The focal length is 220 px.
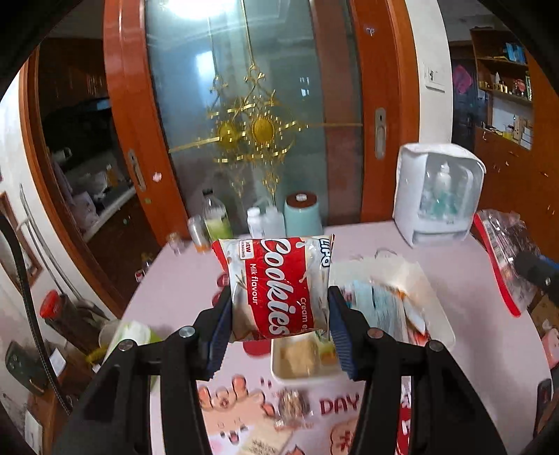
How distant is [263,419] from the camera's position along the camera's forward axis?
10.60 inches

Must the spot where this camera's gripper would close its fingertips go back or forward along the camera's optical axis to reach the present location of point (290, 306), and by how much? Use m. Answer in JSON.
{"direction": "back", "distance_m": 0.023}

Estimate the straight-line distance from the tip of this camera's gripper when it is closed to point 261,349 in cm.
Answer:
32.5

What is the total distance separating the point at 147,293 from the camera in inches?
21.39

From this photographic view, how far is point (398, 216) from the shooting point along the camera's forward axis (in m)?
0.599

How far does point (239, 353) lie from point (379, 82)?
30.60 inches

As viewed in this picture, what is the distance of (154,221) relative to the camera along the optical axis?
0.734 meters

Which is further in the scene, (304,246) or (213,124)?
(213,124)

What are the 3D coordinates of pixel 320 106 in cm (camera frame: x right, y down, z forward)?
(12.2, -37.4, 52.6)

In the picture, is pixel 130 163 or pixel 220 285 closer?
pixel 220 285

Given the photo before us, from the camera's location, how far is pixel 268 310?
10.5cm

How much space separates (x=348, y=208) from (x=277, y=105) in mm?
414

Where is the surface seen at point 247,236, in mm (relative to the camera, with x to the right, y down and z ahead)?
(-103, -4, 734)

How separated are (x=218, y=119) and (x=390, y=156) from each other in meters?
0.534

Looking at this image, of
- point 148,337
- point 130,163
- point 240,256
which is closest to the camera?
point 240,256

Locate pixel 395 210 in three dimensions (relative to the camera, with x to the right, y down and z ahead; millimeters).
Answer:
(384, -87, 626)

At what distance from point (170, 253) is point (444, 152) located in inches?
35.70

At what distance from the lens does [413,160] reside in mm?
450

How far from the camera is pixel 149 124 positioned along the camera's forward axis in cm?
50.5

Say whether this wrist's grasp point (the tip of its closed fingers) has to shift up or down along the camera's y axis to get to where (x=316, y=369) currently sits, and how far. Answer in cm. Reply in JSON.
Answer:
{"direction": "down", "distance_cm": 18.9}

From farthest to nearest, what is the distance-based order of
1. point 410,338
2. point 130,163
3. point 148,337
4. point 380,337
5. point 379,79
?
1. point 130,163
2. point 379,79
3. point 148,337
4. point 410,338
5. point 380,337

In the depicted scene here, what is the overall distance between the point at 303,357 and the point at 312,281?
0.277 meters

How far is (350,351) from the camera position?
68 mm

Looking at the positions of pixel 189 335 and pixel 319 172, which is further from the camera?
pixel 319 172

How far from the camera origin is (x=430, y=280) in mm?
453

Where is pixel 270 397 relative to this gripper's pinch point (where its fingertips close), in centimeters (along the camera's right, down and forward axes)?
(-1.3, 24.9, 17.5)

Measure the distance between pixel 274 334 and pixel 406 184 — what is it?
1.902 ft
